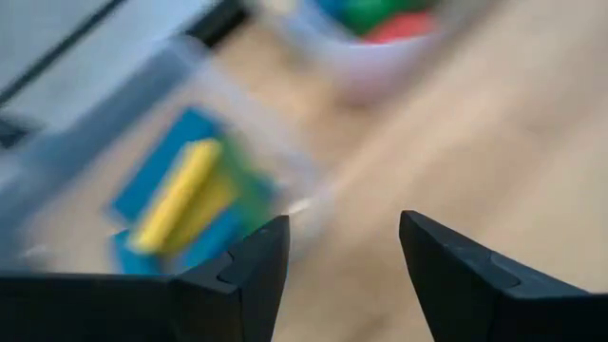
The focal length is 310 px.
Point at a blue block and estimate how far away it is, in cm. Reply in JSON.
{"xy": [195, 127], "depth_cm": 20.3}
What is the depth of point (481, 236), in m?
0.199
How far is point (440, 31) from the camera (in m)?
0.214
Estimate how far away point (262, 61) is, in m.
0.247
